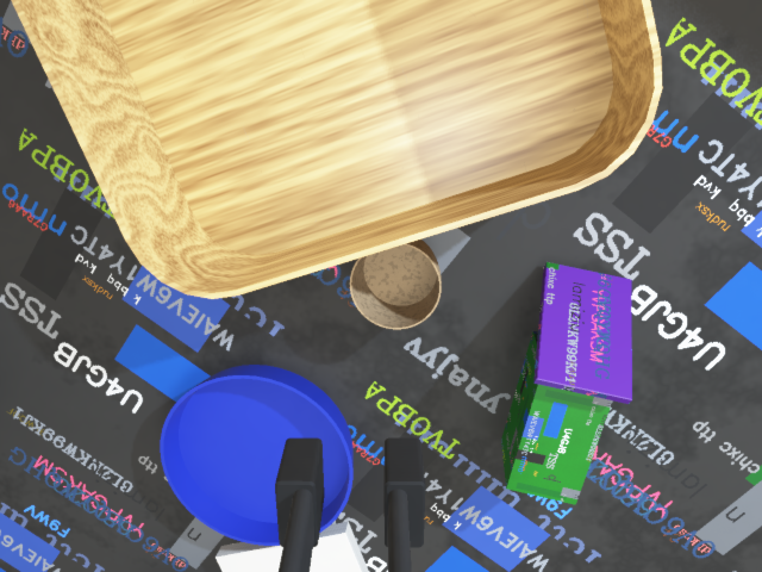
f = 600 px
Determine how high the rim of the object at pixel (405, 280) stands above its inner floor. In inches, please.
1.2
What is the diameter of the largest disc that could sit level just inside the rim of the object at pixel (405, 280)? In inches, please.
2.0
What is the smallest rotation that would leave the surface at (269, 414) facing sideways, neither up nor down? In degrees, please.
90
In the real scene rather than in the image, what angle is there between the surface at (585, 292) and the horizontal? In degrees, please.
51
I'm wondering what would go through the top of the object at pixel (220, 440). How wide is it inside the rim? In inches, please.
5.1
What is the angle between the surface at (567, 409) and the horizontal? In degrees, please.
0
